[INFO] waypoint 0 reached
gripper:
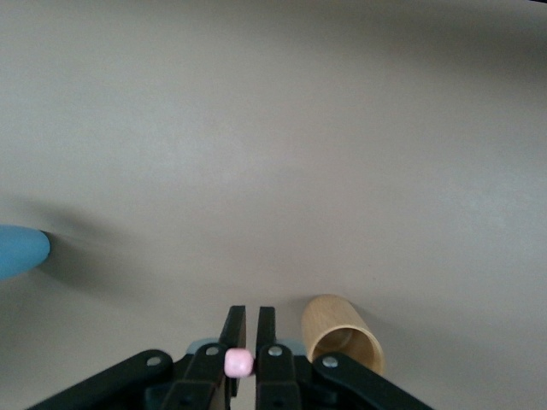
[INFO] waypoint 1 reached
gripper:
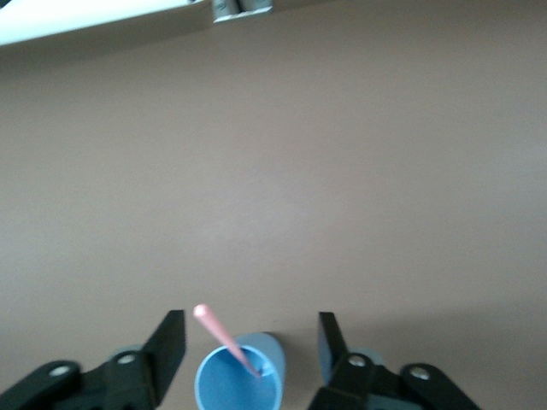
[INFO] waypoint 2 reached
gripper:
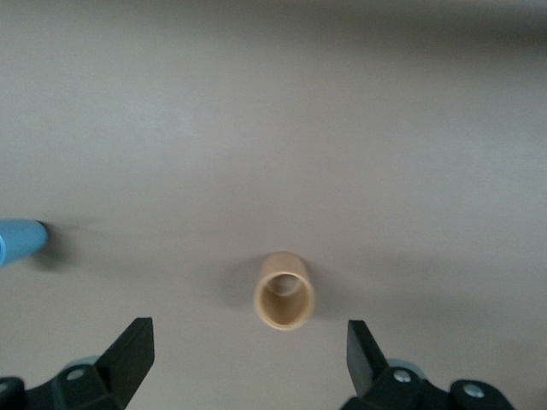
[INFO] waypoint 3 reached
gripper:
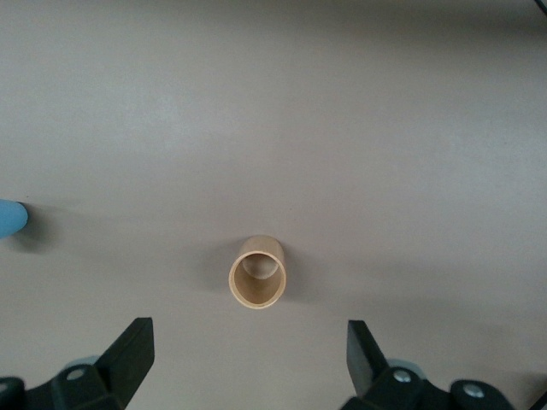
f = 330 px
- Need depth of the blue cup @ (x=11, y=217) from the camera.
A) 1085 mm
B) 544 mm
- B
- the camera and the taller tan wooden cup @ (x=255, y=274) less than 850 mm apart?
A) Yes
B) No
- A
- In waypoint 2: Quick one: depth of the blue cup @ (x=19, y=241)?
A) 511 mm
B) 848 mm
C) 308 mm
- A
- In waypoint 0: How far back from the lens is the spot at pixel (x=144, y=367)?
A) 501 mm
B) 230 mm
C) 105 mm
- C
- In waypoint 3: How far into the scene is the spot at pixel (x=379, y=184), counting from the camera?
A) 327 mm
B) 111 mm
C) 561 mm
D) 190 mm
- C
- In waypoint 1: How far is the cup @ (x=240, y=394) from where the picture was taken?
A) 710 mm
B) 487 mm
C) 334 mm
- C
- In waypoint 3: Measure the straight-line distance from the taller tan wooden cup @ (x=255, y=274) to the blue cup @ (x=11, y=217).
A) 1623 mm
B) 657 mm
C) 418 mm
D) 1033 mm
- C
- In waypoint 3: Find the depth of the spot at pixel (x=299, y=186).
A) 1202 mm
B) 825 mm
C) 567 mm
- C
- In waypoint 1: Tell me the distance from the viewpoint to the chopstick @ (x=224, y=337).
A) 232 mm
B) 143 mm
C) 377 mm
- A
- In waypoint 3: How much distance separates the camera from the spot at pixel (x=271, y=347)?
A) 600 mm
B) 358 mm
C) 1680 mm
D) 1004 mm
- A
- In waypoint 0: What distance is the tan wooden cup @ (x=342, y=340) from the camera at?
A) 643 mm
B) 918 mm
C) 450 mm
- C
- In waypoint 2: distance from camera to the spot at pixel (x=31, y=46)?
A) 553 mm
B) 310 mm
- A
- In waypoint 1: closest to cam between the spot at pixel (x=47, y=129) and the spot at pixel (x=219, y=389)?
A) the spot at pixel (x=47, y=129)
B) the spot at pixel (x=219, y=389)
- B
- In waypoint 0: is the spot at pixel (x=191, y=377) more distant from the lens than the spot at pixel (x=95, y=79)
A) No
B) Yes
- A
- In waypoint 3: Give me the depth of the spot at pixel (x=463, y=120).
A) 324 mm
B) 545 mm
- B
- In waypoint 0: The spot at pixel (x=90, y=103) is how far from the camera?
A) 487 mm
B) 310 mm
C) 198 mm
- A
